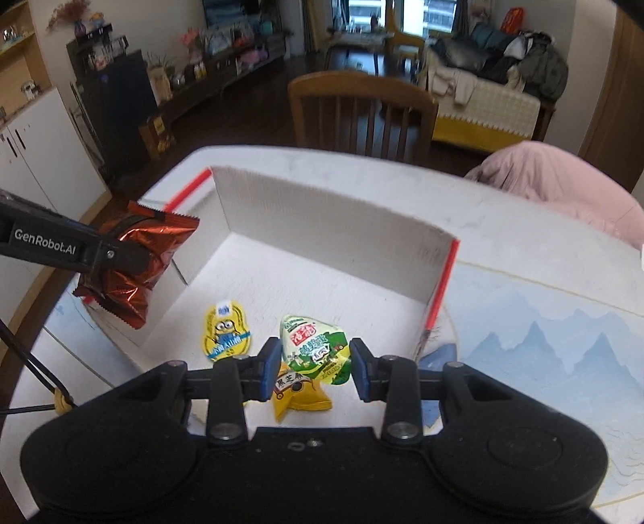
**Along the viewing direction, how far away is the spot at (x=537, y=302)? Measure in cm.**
30.9 cm.

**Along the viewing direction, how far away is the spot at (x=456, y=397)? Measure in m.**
0.070 m.

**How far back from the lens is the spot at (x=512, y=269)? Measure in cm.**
34.1 cm.

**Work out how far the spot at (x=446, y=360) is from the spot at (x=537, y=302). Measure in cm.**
16.2 cm.

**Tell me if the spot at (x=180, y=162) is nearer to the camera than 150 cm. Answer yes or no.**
No.

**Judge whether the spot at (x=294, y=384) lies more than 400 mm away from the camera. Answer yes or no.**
No.

